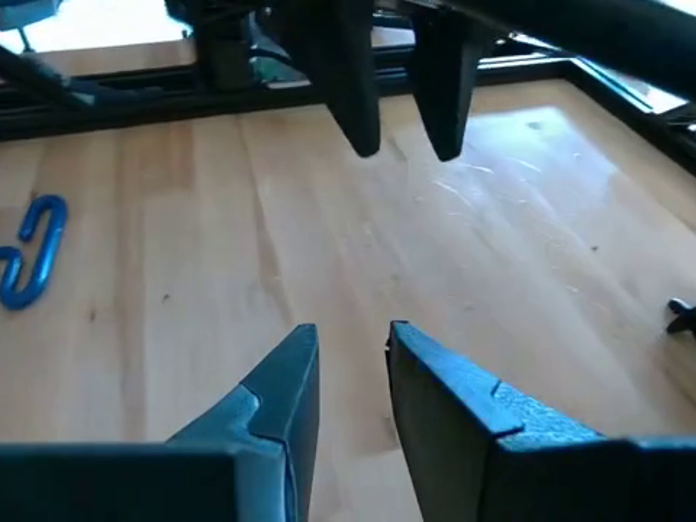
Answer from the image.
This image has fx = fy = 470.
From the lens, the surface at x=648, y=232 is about 36.3 cm away.
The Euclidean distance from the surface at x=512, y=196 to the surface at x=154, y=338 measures 28.6 cm.
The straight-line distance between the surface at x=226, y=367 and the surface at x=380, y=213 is 16.6 cm.
